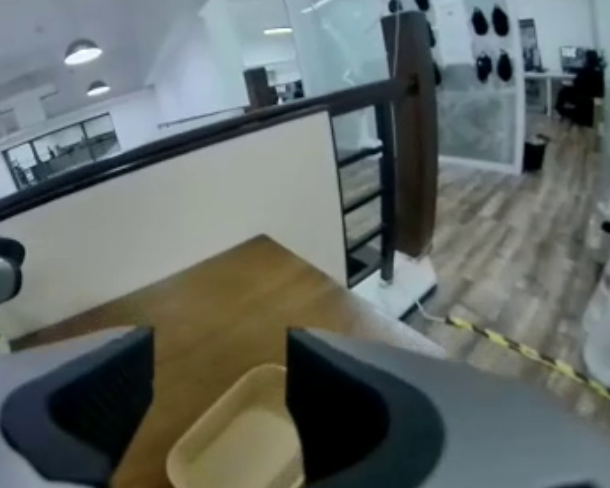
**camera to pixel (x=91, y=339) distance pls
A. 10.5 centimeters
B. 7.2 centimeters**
B.

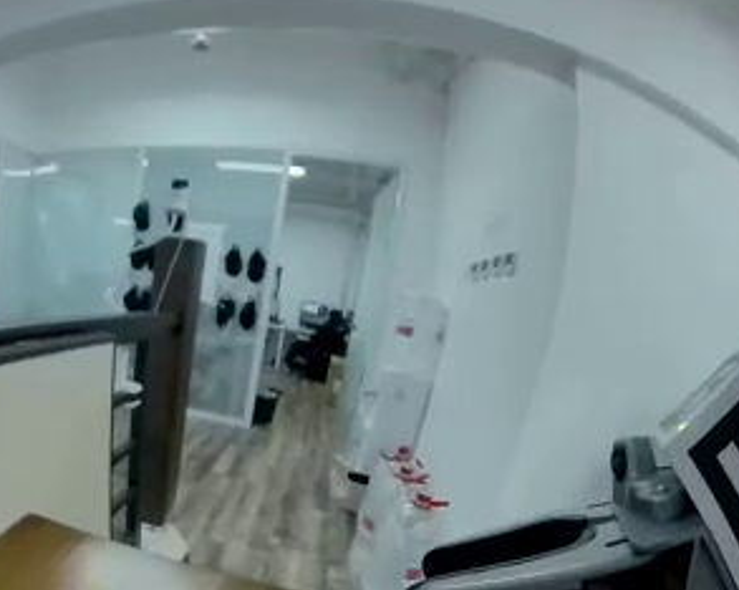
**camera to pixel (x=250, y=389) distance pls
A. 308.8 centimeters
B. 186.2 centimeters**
A.

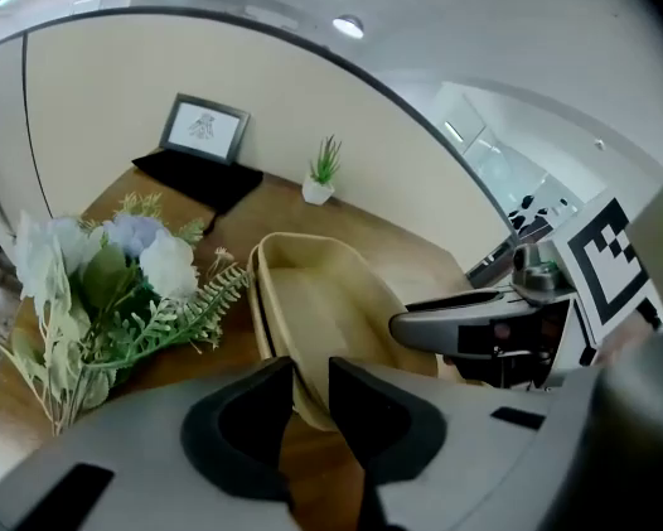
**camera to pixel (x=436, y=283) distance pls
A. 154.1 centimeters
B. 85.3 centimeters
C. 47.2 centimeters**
C.

